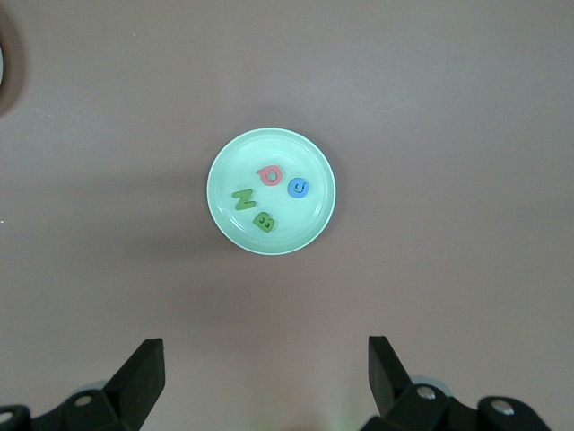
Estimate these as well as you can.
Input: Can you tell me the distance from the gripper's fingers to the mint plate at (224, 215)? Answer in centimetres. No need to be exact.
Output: 41 centimetres
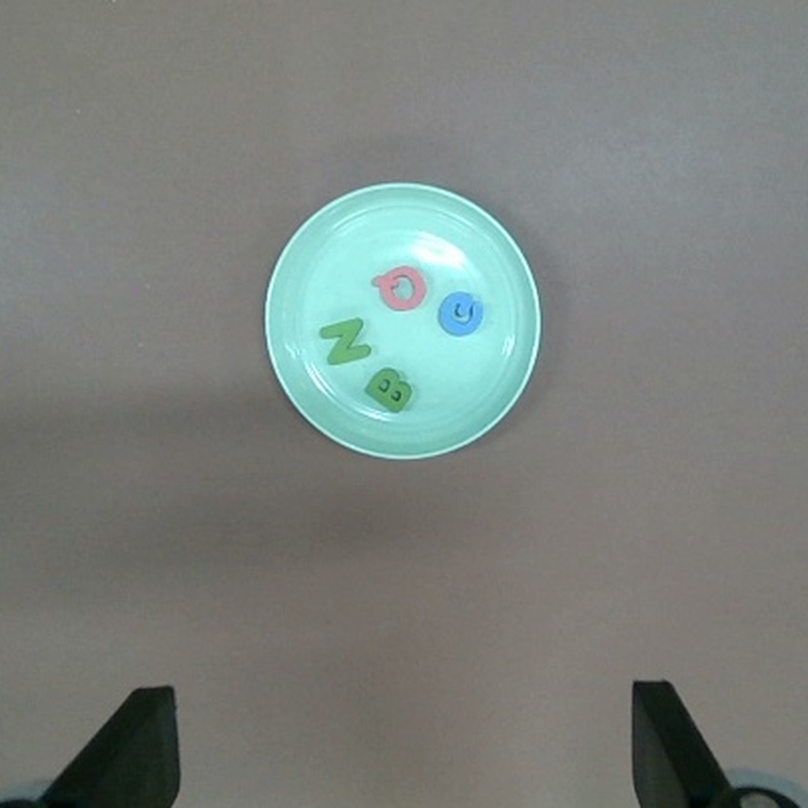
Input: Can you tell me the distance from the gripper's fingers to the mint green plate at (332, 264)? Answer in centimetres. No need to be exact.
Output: 45 centimetres
